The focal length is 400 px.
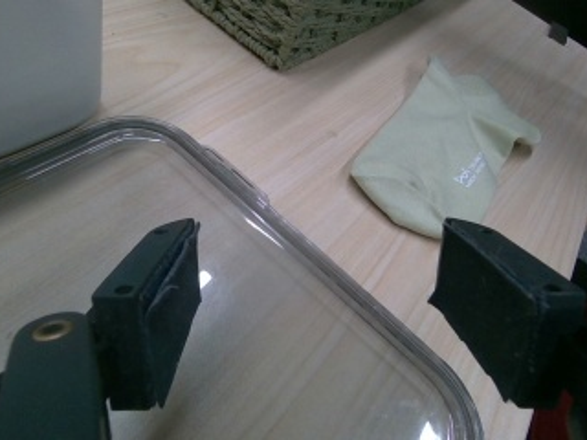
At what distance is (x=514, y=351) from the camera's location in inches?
2.94

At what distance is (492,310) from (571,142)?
11.87 inches

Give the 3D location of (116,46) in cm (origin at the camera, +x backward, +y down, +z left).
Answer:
(-20.9, -9.3, 9.5)

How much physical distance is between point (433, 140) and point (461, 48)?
0.147 m

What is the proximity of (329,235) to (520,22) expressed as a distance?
393mm

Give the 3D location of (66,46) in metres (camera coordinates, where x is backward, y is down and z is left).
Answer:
(-0.137, -0.061, 0.080)

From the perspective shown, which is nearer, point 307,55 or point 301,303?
point 301,303

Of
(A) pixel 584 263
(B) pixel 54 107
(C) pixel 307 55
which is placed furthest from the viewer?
(A) pixel 584 263

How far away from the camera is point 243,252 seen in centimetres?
16.3

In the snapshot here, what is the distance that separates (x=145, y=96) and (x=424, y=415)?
0.188m

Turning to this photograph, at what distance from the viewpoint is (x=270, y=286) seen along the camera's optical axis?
0.520ft

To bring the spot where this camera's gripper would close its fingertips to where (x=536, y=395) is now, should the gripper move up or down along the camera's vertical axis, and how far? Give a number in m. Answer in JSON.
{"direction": "down", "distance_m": 0.025}

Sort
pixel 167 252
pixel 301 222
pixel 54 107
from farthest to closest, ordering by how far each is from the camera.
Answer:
pixel 301 222 → pixel 54 107 → pixel 167 252

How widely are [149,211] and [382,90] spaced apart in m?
0.180

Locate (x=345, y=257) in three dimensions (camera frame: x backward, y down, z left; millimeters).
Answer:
(-181, 17, -23)

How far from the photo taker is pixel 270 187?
190mm

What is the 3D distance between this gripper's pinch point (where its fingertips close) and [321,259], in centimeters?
5.9

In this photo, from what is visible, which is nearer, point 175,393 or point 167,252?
point 167,252

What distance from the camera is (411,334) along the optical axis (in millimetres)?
166

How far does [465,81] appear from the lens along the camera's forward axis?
309 mm

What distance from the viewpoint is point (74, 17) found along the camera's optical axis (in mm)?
132

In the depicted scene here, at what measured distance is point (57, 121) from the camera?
0.158 metres

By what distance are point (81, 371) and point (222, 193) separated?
0.415 ft

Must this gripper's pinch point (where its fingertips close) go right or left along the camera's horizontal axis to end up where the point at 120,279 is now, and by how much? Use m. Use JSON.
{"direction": "left", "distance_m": 0.037}

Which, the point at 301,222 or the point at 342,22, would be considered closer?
the point at 301,222

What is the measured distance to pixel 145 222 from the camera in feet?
0.512

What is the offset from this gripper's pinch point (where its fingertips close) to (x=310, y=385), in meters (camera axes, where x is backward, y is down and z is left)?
(-0.028, 0.052, 0.000)
